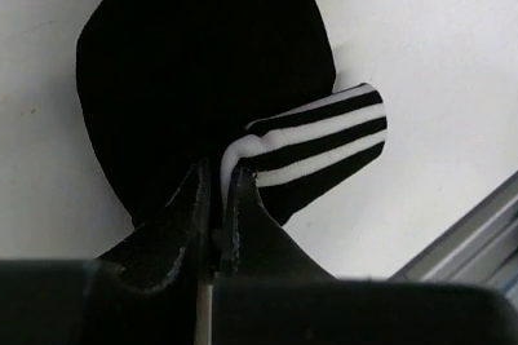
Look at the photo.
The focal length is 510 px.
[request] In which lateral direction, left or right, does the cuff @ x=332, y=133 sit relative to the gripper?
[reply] right
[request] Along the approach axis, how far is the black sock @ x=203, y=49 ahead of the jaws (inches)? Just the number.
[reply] 1
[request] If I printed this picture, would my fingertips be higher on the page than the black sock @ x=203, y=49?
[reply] no
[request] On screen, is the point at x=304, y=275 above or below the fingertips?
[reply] below
